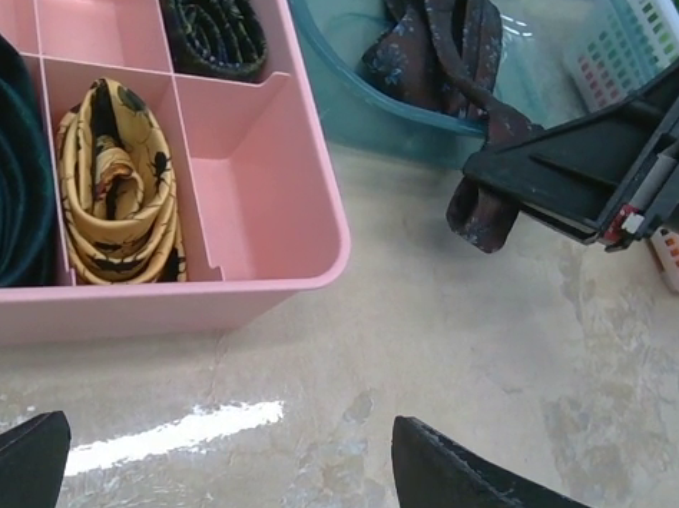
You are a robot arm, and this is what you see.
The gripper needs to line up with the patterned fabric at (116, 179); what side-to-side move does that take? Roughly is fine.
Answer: 54 millimetres left
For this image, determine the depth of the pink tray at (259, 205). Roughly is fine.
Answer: Roughly 314 millimetres
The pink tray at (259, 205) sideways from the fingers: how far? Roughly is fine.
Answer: 10 millimetres right
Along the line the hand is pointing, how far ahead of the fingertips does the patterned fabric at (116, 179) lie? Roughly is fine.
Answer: Roughly 138 millimetres
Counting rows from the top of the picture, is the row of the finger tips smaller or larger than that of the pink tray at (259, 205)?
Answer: Larger
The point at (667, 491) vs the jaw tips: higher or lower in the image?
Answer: Lower
